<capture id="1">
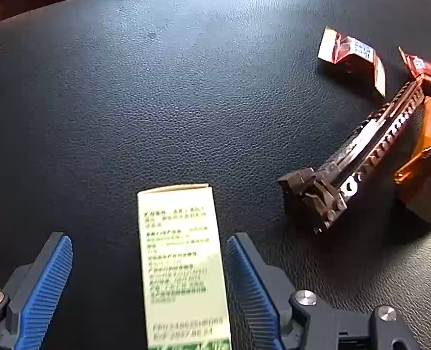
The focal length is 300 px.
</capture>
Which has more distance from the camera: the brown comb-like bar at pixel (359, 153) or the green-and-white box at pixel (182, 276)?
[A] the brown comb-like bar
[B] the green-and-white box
A

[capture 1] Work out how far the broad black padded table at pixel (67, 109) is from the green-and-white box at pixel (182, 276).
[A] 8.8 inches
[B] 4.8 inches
B

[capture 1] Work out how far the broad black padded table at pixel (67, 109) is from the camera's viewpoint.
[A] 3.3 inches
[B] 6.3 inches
B

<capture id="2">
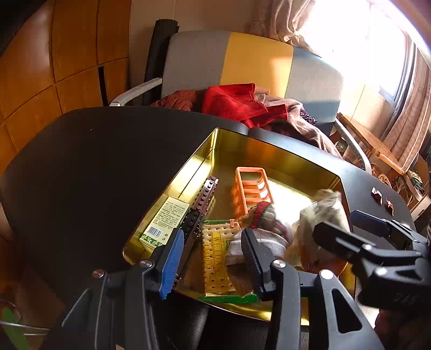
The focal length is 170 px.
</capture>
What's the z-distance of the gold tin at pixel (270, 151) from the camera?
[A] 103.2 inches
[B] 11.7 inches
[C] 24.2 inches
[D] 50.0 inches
B

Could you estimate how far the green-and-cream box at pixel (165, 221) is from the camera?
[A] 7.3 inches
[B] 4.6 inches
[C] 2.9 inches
A

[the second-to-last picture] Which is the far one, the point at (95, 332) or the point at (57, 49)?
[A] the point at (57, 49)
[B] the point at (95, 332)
A

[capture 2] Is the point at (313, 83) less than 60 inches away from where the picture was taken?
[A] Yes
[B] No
A

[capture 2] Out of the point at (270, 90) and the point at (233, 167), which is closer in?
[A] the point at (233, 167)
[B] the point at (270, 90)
A

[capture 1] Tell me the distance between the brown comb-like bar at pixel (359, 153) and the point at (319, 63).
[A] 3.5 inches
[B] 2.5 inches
A

